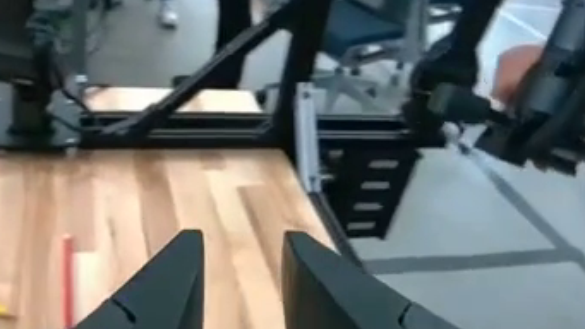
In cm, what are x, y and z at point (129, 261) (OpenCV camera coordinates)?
(-17.6, 10.5, 58.2)

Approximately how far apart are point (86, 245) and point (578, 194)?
101.33 inches

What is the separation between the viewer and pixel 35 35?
0.62 metres

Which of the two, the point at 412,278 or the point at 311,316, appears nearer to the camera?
the point at 311,316

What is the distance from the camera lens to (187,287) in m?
0.08

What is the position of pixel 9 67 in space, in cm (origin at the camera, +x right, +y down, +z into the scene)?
(-35.2, -12.1, 64.5)

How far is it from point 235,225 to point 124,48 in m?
2.59

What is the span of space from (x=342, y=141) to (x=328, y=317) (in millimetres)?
792

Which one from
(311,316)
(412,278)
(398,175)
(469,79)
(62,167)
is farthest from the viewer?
(412,278)

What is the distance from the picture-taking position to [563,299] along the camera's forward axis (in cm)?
205.3

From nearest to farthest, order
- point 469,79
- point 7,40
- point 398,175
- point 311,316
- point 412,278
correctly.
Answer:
point 311,316, point 7,40, point 469,79, point 398,175, point 412,278

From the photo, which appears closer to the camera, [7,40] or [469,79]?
[7,40]

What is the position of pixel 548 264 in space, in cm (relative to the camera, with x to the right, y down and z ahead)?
(91.9, 36.8, 220.5)

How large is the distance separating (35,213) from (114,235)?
3.86 inches

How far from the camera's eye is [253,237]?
66.3 centimetres

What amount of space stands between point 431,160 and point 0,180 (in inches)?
89.14

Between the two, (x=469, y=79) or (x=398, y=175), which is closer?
(x=469, y=79)

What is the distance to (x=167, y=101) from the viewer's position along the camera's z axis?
2.443ft

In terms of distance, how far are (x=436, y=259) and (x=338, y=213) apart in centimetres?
124.2

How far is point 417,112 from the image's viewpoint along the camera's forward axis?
35.76 inches

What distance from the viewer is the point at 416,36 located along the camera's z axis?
2.51m

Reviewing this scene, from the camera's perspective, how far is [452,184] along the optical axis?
100.04 inches

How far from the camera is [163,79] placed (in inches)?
110.70
